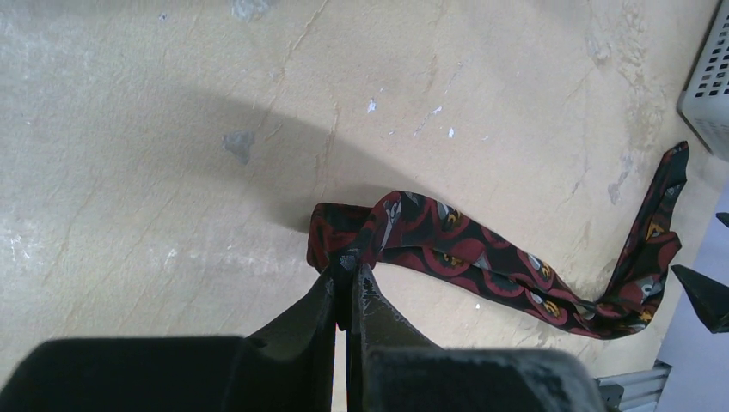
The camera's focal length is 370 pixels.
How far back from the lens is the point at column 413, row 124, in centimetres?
25.2 centimetres.
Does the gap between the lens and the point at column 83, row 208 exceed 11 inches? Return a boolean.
False
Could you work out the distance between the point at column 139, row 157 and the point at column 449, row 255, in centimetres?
21.6 centimetres.
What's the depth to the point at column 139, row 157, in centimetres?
17.4 centimetres.
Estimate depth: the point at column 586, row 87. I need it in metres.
0.346 metres.
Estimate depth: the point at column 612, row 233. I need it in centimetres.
44.4 centimetres.
